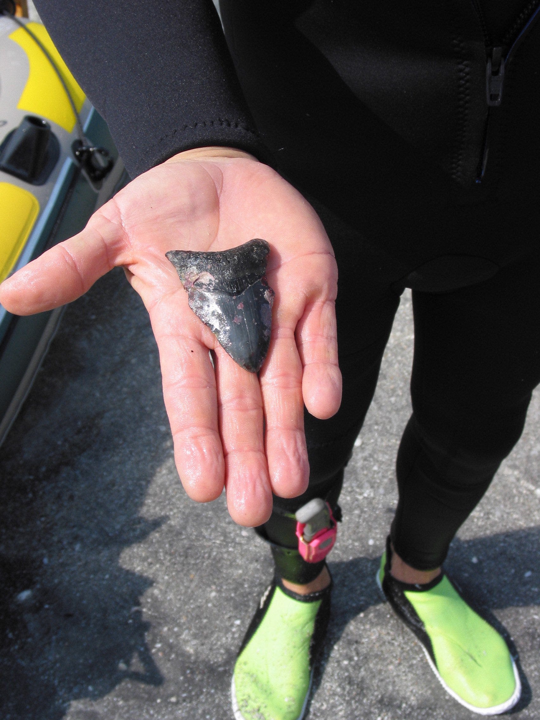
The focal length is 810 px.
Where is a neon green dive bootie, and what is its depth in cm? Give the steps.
Position in the image: (456, 642)
Endpoints: (382, 556), (510, 707)
Apparent size = sqrt((510 - 382)**2 + (707 - 556)**2) = 198 px
Actual size ~ 22.5 cm
Distance from the camera = focal length * actual size / apparent size = 810 * 22.5 / 198 = 92.0 cm
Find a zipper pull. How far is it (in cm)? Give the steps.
Position in the image: (494, 77)
Endpoints: (493, 104), (497, 48)
Apparent size = sqrt((497 - 493)**2 + (104 - 48)**2) = 56 px
Actual size ~ 4.1 cm
Distance from the camera = focal length * actual size / apparent size = 810 * 4.1 / 56 = 59.3 cm
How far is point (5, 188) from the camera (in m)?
1.16
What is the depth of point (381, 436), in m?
1.19
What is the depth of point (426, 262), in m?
0.66
